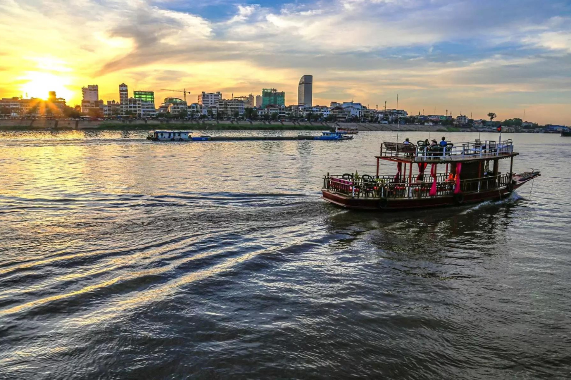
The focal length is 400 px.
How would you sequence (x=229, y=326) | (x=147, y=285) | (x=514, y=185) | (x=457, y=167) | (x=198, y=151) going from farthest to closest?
(x=198, y=151) > (x=514, y=185) > (x=457, y=167) > (x=147, y=285) > (x=229, y=326)

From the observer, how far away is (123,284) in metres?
13.3

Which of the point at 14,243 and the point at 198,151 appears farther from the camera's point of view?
the point at 198,151

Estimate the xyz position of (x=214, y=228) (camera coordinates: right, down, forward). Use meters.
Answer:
(-3.55, 1.92, 20.23)

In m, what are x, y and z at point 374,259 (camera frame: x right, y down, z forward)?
(3.68, 2.89, 16.69)

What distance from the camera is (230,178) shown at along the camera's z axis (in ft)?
124

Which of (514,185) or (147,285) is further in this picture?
(514,185)

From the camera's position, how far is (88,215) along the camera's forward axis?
73.2 ft

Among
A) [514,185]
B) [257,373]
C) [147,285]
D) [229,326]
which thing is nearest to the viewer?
[257,373]

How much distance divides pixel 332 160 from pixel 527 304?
156 feet

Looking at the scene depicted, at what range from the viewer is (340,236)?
64.2 feet

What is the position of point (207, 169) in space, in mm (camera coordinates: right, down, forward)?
(-8834, -2336, 45469)

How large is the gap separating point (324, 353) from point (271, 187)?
23499 mm

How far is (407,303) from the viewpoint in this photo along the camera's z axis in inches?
504

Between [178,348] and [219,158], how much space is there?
48.9 meters

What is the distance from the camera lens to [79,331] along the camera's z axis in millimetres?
10664

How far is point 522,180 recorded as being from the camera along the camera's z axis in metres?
31.6

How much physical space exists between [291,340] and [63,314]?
652 cm

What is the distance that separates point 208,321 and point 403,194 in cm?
1669

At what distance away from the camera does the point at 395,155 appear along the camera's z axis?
89.0 ft

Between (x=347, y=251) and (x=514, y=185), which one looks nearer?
(x=347, y=251)

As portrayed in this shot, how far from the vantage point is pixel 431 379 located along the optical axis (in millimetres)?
9297

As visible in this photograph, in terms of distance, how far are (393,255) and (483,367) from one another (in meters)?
7.70
